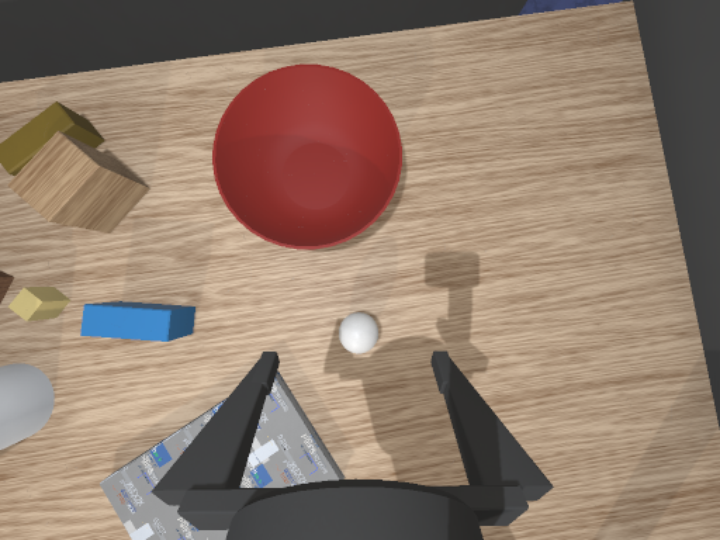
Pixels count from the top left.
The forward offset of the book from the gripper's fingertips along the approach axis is 0.023 metres.
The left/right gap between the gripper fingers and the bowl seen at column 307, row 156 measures 0.057 metres to the left.
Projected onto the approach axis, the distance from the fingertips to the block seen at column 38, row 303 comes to 0.117 metres.
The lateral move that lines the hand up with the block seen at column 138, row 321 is 0.217 metres to the left.
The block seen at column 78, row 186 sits 0.308 metres from the gripper's fingertips.
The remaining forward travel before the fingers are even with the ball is 0.085 metres.
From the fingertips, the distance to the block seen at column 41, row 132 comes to 0.405 metres.
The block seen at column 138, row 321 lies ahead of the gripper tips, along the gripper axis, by 0.094 metres.
